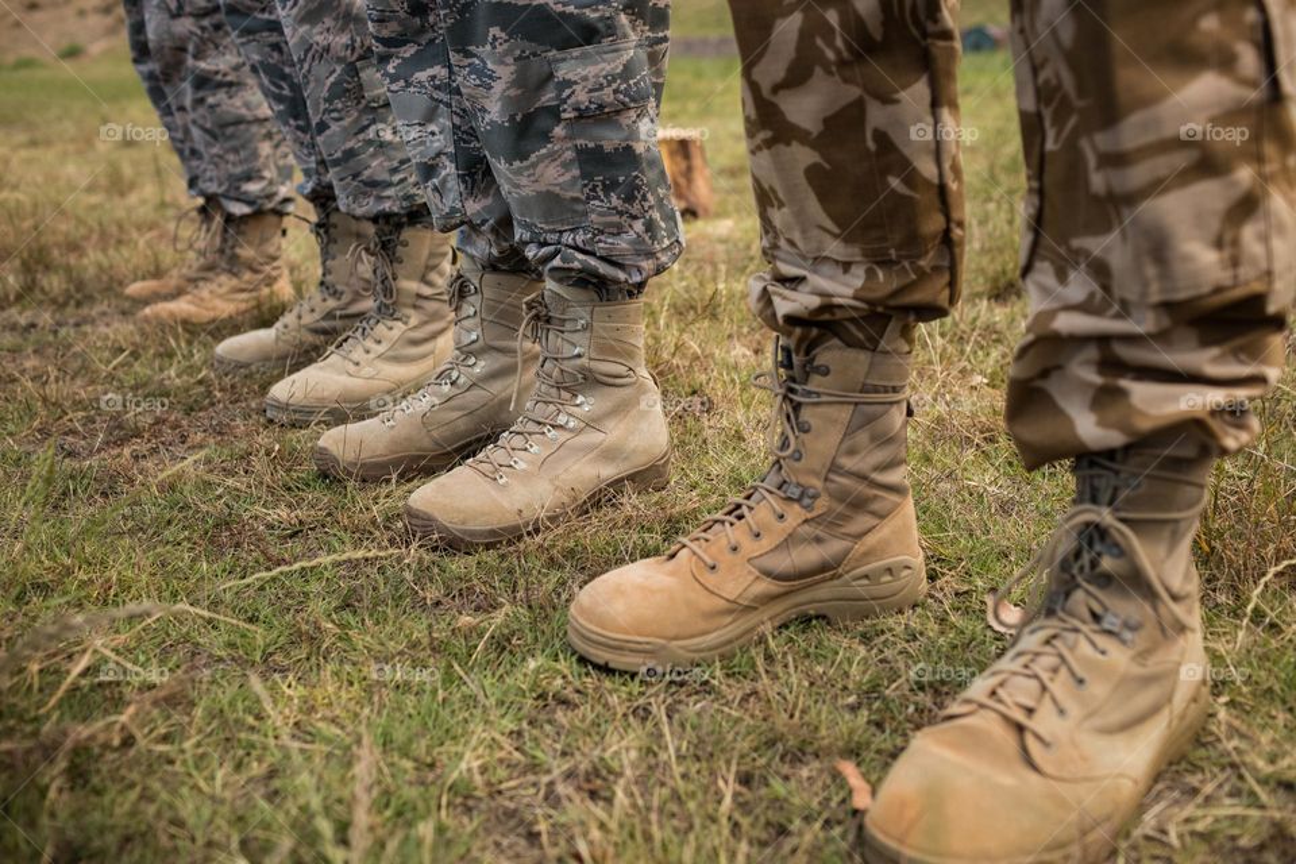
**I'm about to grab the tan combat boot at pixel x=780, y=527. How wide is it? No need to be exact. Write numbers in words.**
five inches

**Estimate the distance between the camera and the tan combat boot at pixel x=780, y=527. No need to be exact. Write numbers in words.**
forty-three inches

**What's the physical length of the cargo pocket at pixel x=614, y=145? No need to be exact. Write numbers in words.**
seven inches

